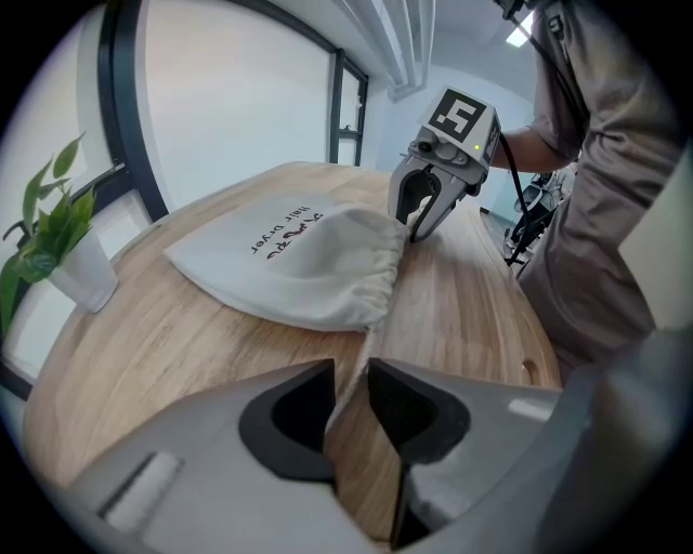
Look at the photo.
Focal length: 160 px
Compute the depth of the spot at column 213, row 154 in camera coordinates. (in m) Somewhere near 0.522 m.
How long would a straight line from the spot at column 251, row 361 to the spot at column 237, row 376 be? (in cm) My estimate is 1.5 cm.
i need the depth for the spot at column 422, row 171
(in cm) It's about 18.8 cm away.
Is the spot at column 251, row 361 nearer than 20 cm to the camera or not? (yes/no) Yes.
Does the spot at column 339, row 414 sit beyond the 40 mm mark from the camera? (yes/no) Yes.
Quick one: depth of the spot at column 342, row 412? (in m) It's 0.088 m away.
